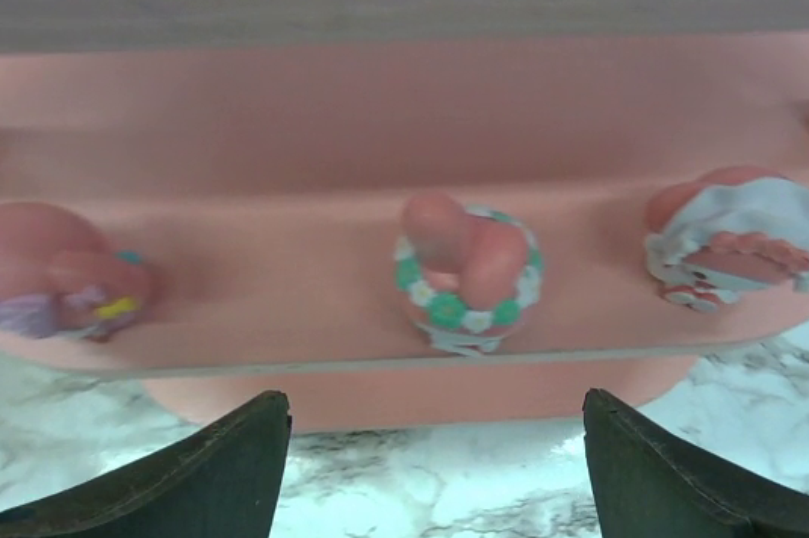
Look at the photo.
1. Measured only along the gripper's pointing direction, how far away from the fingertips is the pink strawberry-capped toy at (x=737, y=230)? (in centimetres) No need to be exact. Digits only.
5
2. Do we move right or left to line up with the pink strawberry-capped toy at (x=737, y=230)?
right
